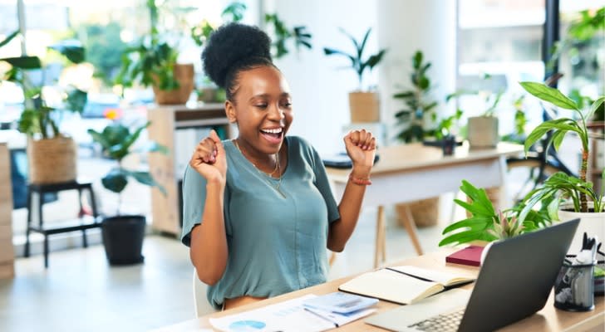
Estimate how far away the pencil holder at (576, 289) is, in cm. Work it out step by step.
Edge pixels: (568, 261), (568, 311)
Actual size ≈ 11.1 cm
Size in the image = 311 − 261 = 50 px
Focal length ≈ 790 px
Depth = focal length × actual size ÷ size in the image = 790 × 11.1 ÷ 50 = 175.4 cm
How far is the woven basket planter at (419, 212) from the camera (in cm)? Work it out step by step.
Edge pixels: (396, 218), (438, 211)
Actual size ≈ 35.2 cm
Size in the image = √((438 − 396)² + (218 − 211)²) = 43 px
Depth = focal length × actual size ÷ size in the image = 790 × 35.2 ÷ 43 = 646.7 cm
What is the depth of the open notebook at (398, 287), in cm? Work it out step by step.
Edge pixels: (342, 283), (471, 282)
Actual size ≈ 32.7 cm
Size in the image = √((471 − 342)² + (283 − 282)²) = 129 px
Depth = focal length × actual size ÷ size in the image = 790 × 32.7 ÷ 129 = 200.3 cm
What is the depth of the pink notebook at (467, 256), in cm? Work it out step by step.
Edge pixels: (445, 257), (480, 262)
Actual size ≈ 9.8 cm
Size in the image = √((480 − 445)² + (262 − 257)²) = 35 px
Depth = focal length × actual size ÷ size in the image = 790 × 9.8 ÷ 35 = 221.2 cm
